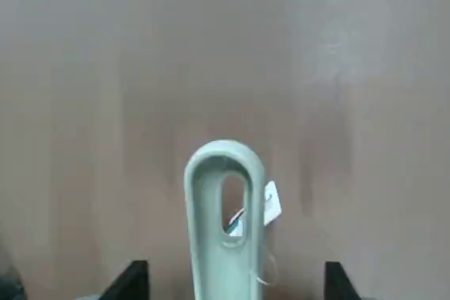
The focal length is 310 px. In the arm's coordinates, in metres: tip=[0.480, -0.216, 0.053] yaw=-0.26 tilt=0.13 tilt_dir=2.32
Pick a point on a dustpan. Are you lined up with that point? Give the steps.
Dustpan: pixel (226, 261)
Spot straight below the gripper: (238, 266)
Gap right in the image ≈ -0.007 m
Gap up in the image ≈ 0.002 m
Image right, in the arm's axes = (cos(yaw), sin(yaw)) = (cos(-0.26), sin(-0.26)) = (0.966, -0.257)
Image up, in the arm's axes = (-sin(yaw), cos(yaw)) = (0.257, 0.966)
Move = gap right * image right + gap up * image up = -0.007 * (0.966, -0.257) + 0.002 * (0.257, 0.966) = (-0.006, 0.004) m
Goal = tip + move = (0.480, -0.216) + (-0.006, 0.004) = (0.474, -0.212) m
Distance to move = sqrt((-0.006)^2 + 0.004^2) = 0.007 m
Lined up (within 0.02 m)? 0.007 < 0.02, so yes
